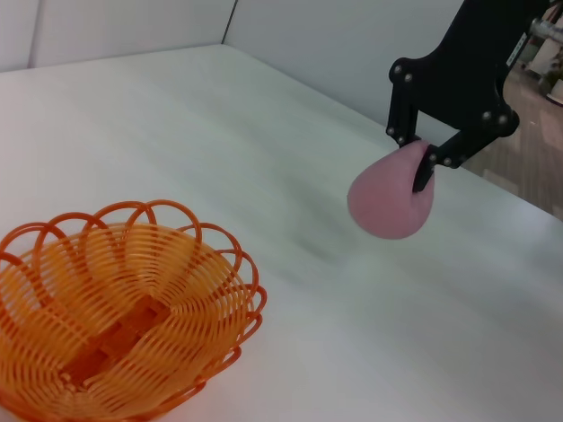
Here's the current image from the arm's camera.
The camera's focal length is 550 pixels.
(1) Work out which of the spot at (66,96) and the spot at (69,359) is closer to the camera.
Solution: The spot at (69,359).
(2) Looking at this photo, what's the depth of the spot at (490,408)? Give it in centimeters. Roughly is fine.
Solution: 38 centimeters.
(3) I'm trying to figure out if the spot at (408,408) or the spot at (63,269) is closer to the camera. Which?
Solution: The spot at (63,269).
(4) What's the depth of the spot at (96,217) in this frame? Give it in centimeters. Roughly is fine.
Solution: 31 centimeters.
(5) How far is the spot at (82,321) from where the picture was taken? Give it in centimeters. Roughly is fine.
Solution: 29 centimeters.
